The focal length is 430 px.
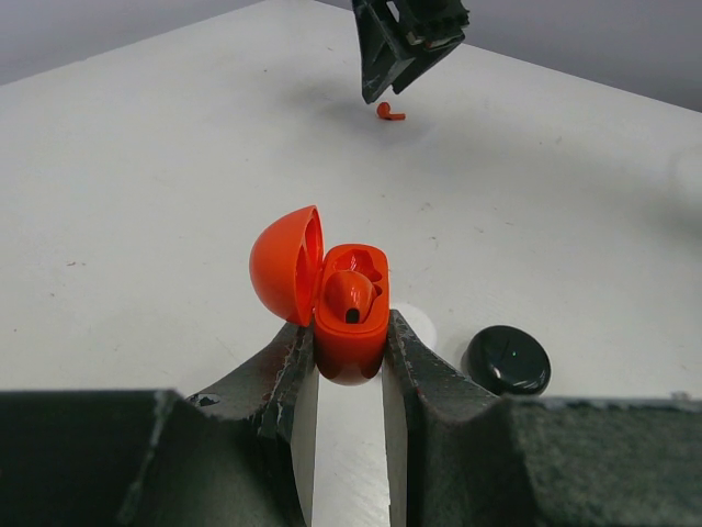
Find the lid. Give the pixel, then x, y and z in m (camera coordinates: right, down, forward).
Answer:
(285,264), at (-0.017, -0.001, 0.110)

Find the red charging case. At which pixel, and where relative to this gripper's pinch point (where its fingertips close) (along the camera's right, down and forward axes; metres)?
(351, 343), offset (0.000, 0.001, -0.039)

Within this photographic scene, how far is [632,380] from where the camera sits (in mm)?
268

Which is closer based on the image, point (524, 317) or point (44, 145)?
point (524, 317)

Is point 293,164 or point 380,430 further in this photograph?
point 293,164

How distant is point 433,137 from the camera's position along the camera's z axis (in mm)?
451

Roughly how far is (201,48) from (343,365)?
584 millimetres

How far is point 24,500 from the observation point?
29mm

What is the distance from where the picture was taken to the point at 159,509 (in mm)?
37

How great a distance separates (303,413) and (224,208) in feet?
0.925

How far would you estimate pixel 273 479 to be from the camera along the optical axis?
68mm

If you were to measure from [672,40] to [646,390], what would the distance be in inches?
20.70

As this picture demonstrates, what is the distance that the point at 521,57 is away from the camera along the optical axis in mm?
653

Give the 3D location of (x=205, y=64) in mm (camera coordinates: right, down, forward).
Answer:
(-182, -254, 533)

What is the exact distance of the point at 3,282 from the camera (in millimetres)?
283

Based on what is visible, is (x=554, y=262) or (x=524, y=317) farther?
(x=554, y=262)

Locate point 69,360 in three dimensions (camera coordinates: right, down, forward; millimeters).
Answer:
(-165, 54, 249)

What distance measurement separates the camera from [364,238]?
337 millimetres

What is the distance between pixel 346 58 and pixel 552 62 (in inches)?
12.38
